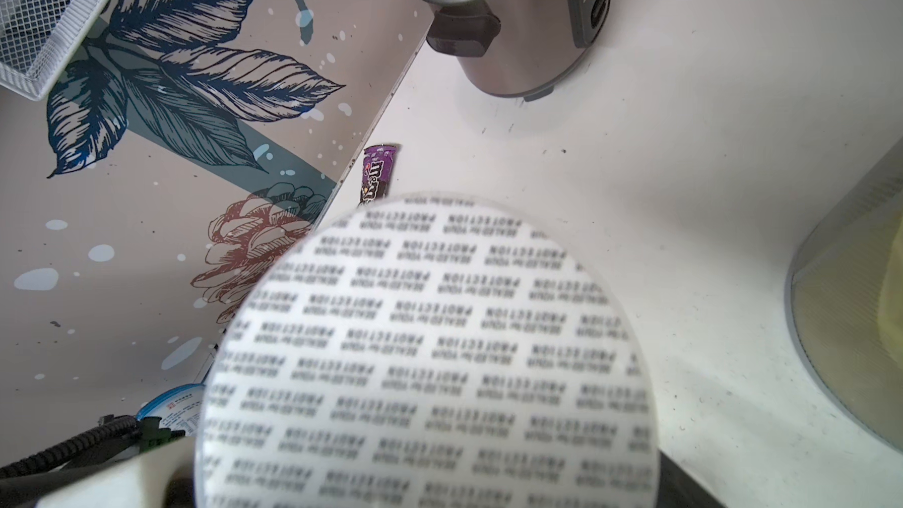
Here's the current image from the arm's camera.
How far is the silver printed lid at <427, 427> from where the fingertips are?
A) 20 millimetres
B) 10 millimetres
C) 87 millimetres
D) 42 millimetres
D
